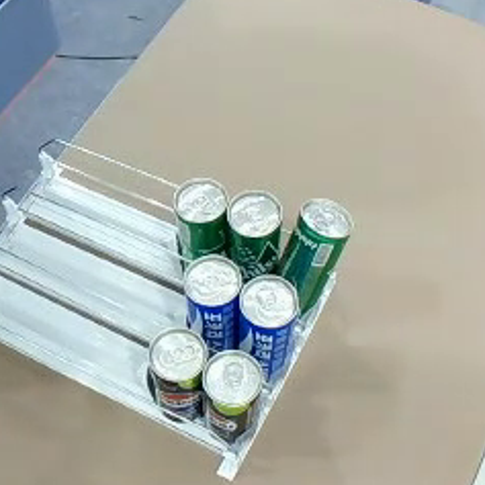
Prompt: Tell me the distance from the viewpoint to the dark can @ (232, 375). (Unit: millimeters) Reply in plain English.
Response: The distance from the camera to the dark can @ (232, 375) is 622 mm.

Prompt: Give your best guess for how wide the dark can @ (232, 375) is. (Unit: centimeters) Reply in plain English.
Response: In reality, the dark can @ (232, 375) is 4.5 cm wide.

